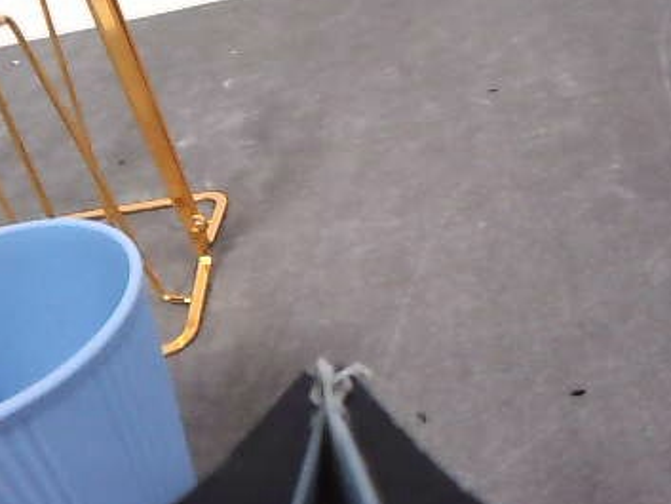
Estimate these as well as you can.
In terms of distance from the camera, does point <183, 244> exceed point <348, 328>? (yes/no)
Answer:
Yes.
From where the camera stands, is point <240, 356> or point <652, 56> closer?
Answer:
Point <240, 356>.
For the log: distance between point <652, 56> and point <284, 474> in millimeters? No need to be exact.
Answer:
444mm.
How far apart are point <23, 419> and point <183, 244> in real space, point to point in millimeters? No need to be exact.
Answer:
241mm.
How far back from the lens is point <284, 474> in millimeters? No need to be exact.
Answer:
95mm.
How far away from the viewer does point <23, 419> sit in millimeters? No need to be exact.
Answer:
181mm.
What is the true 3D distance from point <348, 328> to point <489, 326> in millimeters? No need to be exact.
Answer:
56mm.
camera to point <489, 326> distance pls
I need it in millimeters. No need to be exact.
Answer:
324mm.
